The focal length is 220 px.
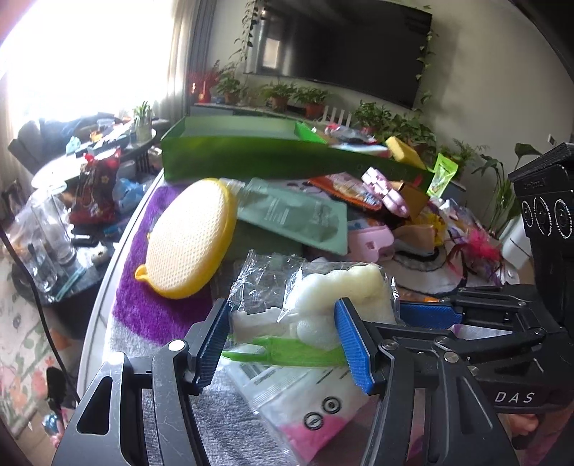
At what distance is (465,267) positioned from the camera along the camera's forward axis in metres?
0.260

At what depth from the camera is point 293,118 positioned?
5.114 feet

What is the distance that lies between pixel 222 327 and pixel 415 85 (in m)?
1.830

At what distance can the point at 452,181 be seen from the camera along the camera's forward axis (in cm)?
116.9

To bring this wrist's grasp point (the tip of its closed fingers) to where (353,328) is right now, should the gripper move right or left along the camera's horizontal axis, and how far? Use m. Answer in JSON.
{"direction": "right", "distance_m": 0.030}

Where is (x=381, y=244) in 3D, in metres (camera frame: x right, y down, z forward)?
(0.102, 0.000, 0.221)

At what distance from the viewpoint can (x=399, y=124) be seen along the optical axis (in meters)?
1.219

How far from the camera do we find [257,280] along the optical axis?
13.0 cm

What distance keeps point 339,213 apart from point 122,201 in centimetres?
59.8

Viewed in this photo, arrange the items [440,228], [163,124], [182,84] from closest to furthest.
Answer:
[440,228] < [163,124] < [182,84]

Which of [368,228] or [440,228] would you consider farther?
[440,228]

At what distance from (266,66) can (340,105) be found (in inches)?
32.95

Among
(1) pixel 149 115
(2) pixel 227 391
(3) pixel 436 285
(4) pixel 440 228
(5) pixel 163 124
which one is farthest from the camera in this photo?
(5) pixel 163 124

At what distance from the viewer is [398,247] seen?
258 mm

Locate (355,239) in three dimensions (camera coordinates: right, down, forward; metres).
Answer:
(0.073, -0.006, 0.224)

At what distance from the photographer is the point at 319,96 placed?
143.0 cm

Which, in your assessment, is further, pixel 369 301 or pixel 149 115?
pixel 149 115

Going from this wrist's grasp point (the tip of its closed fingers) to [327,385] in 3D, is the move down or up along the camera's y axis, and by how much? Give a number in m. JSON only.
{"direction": "down", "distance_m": 0.054}

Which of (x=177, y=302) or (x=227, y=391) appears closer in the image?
(x=227, y=391)

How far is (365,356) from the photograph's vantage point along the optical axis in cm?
7.1

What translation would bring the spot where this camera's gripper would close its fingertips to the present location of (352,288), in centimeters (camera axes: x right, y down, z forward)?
(4.0, -0.9, -0.4)

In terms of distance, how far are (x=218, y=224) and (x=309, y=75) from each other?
1.954 metres

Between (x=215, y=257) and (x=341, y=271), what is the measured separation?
82 mm

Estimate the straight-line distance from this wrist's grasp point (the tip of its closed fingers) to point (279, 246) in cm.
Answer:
6.3

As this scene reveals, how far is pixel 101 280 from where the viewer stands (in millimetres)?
358

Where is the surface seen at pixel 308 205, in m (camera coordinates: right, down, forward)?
(0.024, -0.041, 0.227)

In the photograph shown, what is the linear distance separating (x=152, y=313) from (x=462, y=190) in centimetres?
172.2
